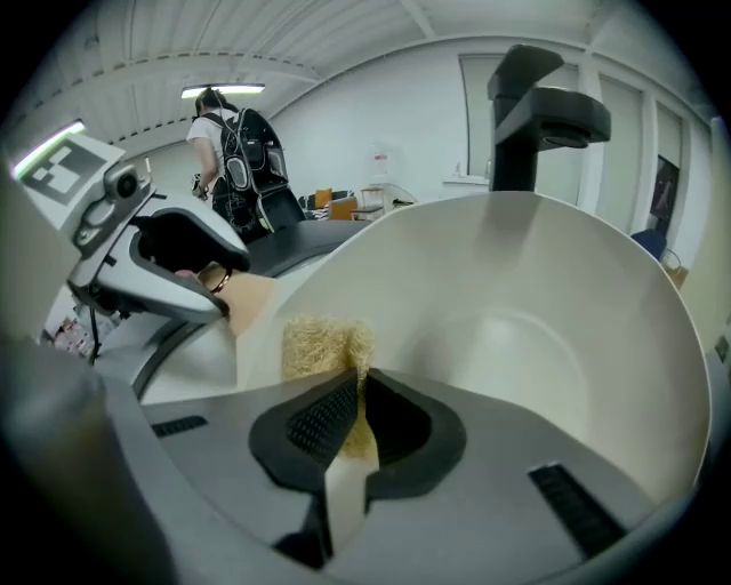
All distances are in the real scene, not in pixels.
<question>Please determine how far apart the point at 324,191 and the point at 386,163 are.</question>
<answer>140.4cm.</answer>
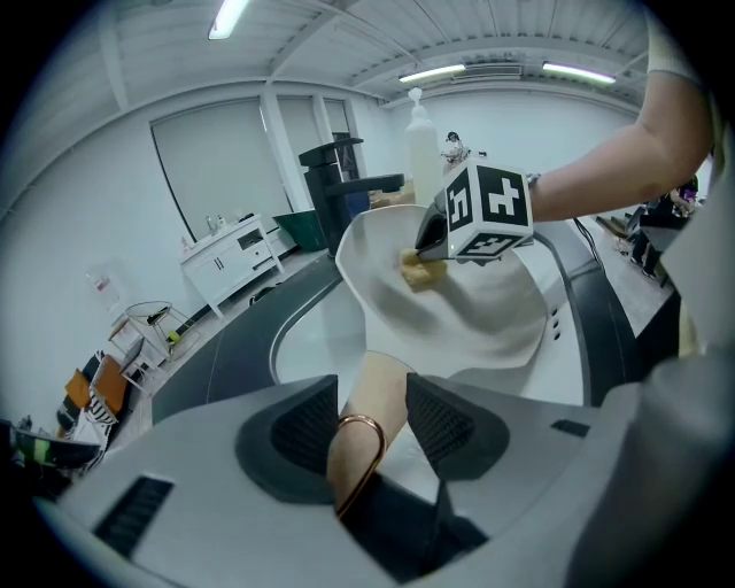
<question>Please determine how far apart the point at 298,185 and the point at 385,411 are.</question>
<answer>320.6cm.</answer>
